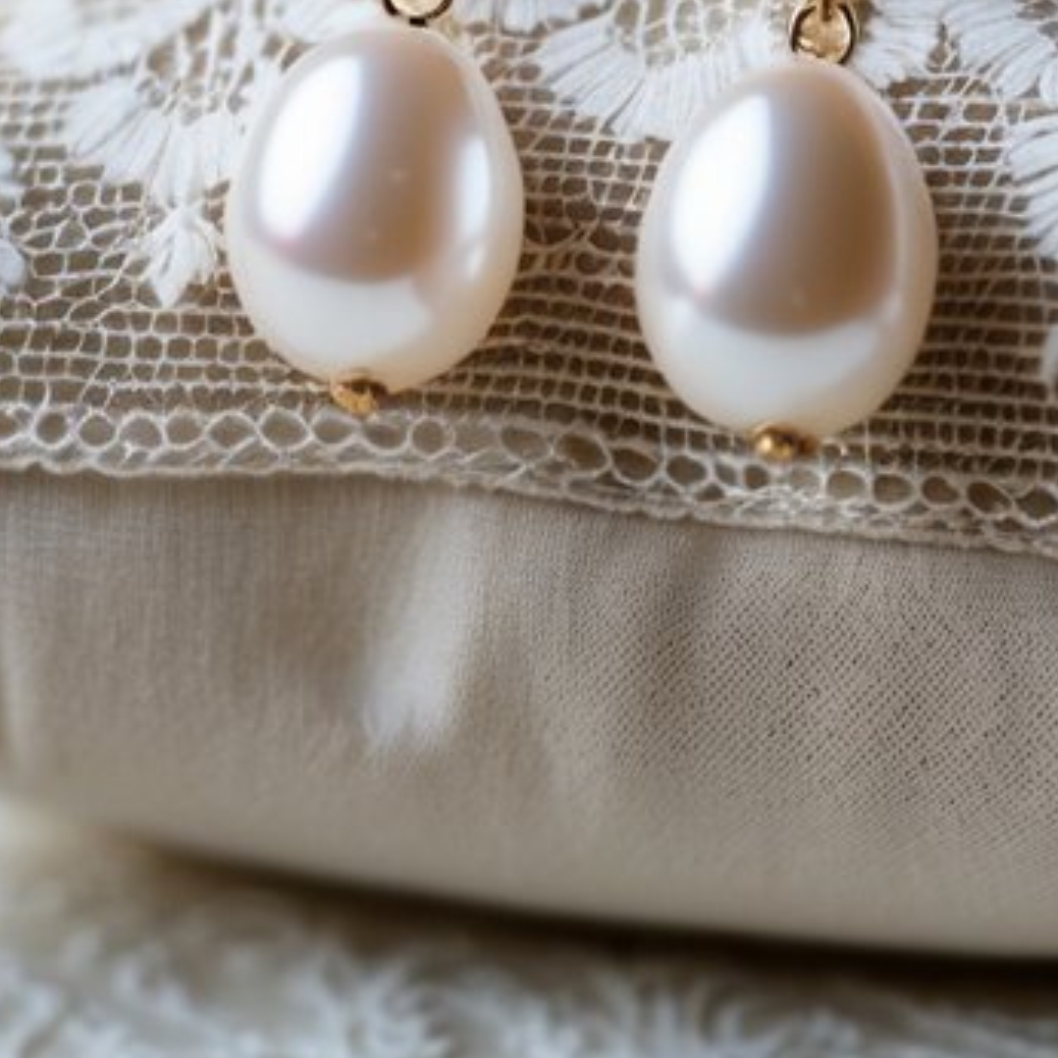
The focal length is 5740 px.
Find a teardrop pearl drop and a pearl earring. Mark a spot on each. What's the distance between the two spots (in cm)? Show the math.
Teardrop pearl drop: pixel (787, 258), depth ~ 26.0 cm
Pearl earring: pixel (802, 129), depth ~ 26.3 cm
Difference in the image plane ~ 0.6 cm
Depth difference = 26.3 - 26.0 = 0.3 cm
Straight-line distance = sqrt(difference in the image plane**2 + depth difference**2) = sqrt(0.6**2 + 0.3**2) = 0.7 cm
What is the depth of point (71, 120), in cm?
27.8
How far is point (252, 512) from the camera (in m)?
0.272
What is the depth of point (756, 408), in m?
0.262
